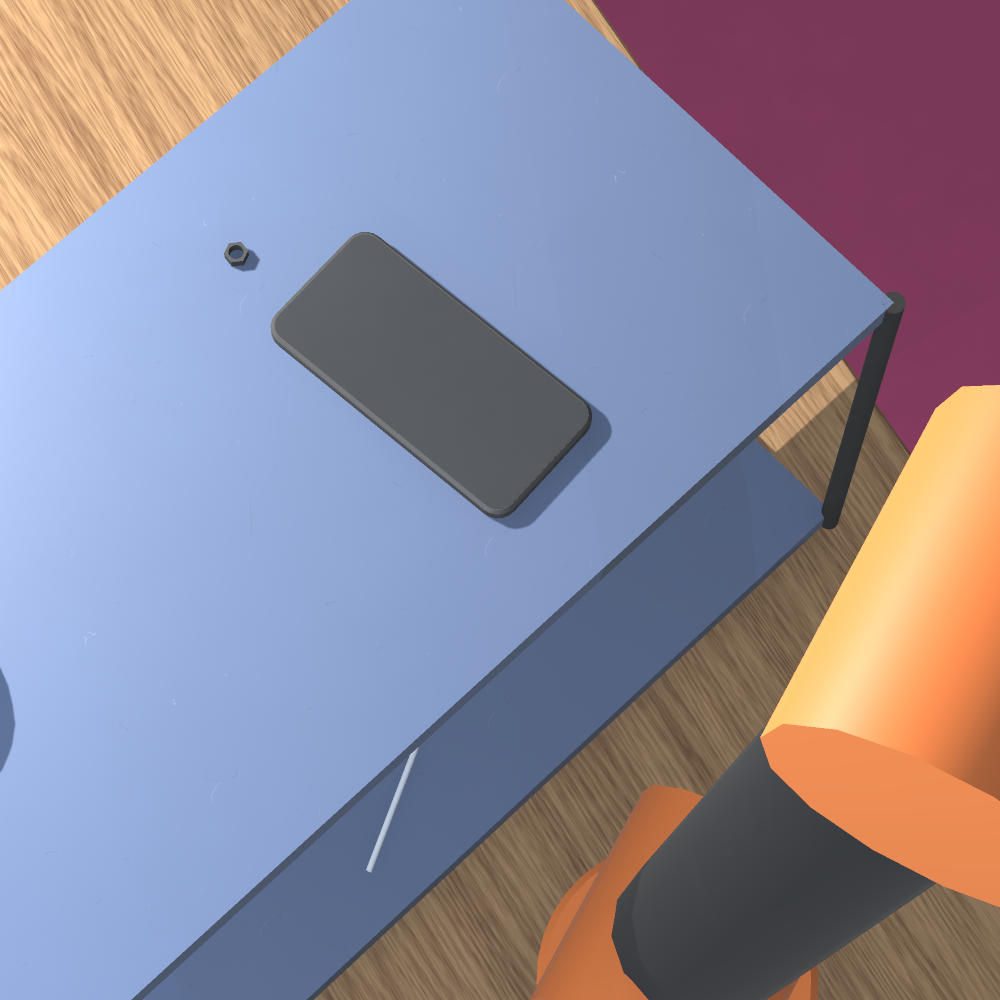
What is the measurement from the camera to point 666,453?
4.401 ft

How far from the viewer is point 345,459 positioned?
1341mm

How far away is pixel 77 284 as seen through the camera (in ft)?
4.495

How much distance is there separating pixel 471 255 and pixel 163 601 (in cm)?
21.4

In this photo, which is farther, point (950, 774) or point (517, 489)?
point (517, 489)

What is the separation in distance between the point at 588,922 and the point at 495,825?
0.153m

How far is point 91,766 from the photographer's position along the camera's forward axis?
129.2 cm

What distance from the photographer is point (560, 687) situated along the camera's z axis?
1.594m

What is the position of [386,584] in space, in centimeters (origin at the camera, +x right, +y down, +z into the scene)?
(-5.0, 3.7, 132.0)

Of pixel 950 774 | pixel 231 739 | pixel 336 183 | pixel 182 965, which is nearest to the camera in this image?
pixel 950 774

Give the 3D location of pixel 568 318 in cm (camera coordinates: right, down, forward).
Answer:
(3.1, -8.2, 136.4)

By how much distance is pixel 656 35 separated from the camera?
8.316 feet

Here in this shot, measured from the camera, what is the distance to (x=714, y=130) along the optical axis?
8.215ft

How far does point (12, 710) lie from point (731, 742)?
0.449 metres

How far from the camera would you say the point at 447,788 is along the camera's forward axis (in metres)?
1.575

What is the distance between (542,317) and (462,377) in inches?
1.94

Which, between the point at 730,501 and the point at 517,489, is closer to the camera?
the point at 517,489

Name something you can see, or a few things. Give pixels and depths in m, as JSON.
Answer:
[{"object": "nut", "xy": [236, 247], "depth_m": 1.373}]
